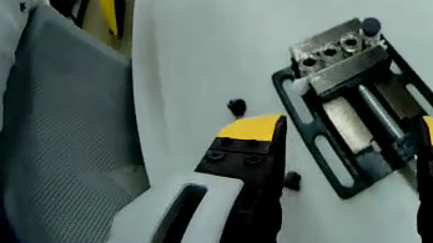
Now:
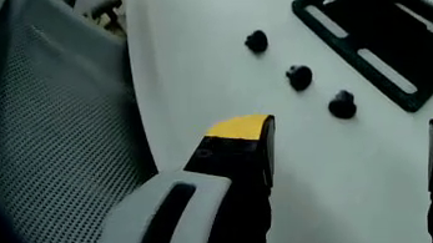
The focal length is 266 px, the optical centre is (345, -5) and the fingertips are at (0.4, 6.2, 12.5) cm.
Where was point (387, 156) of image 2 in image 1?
[320, 230]
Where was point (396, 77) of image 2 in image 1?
[339, 169]
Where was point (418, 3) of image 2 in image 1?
[373, 117]
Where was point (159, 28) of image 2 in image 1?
[160, 61]
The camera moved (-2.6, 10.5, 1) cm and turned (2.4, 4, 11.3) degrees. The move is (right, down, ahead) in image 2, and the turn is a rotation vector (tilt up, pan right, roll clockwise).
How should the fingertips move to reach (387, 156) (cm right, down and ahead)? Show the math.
In image 1: (320, 230)
Lens distortion: too large to triangulate
Estimated depth: about 14.6 cm
Right of the camera: about 2.6 cm
Down from the camera: about 10.3 cm
From the fingertips = (right, down, depth) - fingertips = (2.6, 10.3, 14.6) - (0.4, 6.2, 12.5) = (2.2, 4.1, 2.1) cm
Between the fingers? no
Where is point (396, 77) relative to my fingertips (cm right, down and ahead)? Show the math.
In image 1: (339, 169)
Lens distortion: too large to triangulate
Estimated depth: about 18.8 cm
Right of the camera: about 3.7 cm
Down from the camera: about 6.1 cm
From the fingertips = (right, down, depth) - fingertips = (3.7, 6.1, 18.8) - (0.4, 6.2, 12.5) = (3.3, -0.1, 6.3) cm
Between the fingers? no
